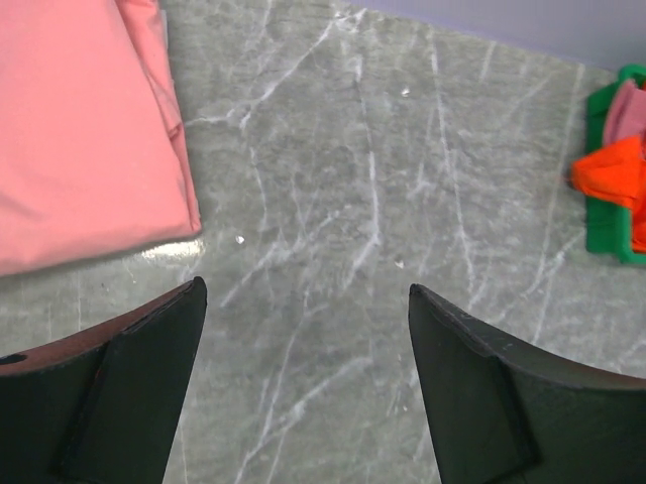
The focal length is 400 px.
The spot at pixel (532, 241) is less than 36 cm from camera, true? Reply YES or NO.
NO.
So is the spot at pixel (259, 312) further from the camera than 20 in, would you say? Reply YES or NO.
NO.
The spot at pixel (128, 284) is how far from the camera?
Roughly 35.6 cm.
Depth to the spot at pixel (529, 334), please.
Roughly 48.9 cm.
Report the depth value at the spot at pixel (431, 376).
Roughly 11.8 cm.
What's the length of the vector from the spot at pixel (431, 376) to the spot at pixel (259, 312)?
Roughly 29.0 cm.
